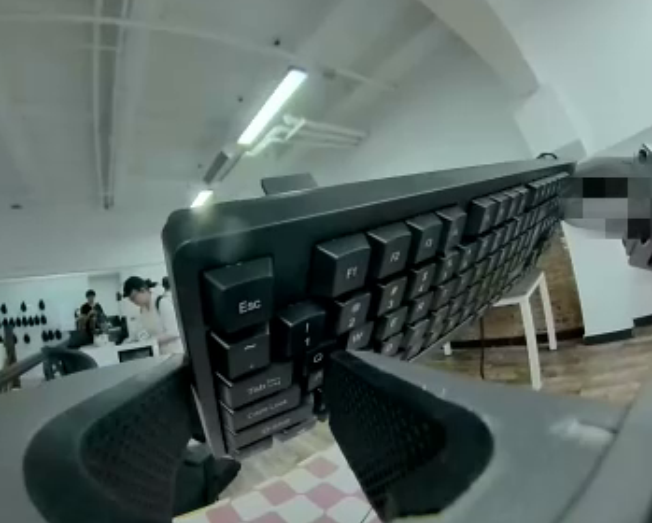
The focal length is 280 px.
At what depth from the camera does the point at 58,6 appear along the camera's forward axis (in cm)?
100.2

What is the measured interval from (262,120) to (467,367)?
3241 millimetres

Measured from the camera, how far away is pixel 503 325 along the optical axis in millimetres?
2949

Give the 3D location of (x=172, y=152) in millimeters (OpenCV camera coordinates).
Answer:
(-2301, -1637, 3674)

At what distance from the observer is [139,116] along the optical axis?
8.669 ft

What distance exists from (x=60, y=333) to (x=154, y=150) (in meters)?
5.053

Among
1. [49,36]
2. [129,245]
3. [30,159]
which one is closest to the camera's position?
[49,36]

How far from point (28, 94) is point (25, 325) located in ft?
18.634

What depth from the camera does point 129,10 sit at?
1298 millimetres

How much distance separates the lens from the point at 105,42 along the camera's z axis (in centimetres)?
149.9

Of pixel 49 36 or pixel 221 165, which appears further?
pixel 221 165

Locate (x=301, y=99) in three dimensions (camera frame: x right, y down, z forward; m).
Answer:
(-0.235, -1.933, 3.065)

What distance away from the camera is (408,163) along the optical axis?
3.308m

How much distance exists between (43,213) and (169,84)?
4471mm

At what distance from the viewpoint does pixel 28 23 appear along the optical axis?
0.963 meters

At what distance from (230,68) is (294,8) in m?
0.933

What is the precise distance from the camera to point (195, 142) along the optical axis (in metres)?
3.643

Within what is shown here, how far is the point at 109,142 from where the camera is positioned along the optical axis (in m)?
2.807

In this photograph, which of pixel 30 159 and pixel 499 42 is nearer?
pixel 499 42

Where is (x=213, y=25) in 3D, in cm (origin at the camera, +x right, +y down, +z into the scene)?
(-90.8, -207.0, 182.8)

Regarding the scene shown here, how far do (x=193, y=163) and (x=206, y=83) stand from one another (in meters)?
1.969

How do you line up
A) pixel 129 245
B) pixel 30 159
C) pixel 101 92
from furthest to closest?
pixel 129 245 → pixel 30 159 → pixel 101 92

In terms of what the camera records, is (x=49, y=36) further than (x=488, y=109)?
No
